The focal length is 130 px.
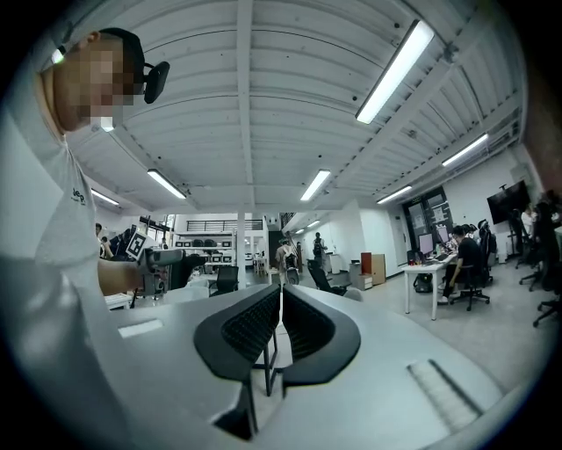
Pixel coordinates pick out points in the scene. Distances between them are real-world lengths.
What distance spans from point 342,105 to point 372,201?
3909 millimetres

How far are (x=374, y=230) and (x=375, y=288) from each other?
186.1 centimetres

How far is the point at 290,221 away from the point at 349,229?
233.7 centimetres

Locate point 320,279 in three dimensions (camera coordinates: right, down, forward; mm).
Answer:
(645, 1012, 2074)

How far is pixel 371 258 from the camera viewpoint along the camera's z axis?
341.9 cm

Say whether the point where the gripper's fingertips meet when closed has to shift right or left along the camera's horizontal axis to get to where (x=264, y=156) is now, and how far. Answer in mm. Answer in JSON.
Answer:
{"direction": "left", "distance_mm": 316}

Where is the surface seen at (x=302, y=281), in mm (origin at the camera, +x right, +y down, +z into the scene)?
(711, 2201, 4438)

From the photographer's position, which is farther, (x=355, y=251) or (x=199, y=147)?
(x=355, y=251)

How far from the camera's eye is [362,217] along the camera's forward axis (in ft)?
12.99

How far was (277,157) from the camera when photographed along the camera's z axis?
2.34 metres

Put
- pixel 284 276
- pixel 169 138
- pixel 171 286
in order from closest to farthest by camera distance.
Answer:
pixel 171 286 → pixel 169 138 → pixel 284 276

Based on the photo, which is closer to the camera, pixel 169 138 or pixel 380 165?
pixel 169 138

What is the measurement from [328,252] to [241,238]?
11.542ft

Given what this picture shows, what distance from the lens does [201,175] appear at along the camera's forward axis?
101.87 inches

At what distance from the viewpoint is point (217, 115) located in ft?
4.50

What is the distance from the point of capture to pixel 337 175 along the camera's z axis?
3.00 meters

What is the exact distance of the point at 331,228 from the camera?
555.5 centimetres

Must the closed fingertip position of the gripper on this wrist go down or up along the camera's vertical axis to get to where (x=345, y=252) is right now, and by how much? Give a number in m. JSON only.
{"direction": "down", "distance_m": 1.184}

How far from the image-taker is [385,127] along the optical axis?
4.862 ft

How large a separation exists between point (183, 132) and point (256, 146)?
45.65 inches

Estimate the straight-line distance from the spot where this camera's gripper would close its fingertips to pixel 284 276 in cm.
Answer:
330.7

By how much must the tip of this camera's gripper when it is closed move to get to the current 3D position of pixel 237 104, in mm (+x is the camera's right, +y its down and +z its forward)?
(-536, -1450, 1162)

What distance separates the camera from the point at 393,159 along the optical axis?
7.540ft

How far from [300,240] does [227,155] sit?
4.67m

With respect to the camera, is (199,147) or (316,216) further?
(316,216)

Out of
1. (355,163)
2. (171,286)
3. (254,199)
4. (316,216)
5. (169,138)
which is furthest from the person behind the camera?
(316,216)

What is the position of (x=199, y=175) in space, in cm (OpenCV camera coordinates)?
(-181.9, -97.3, 258.3)
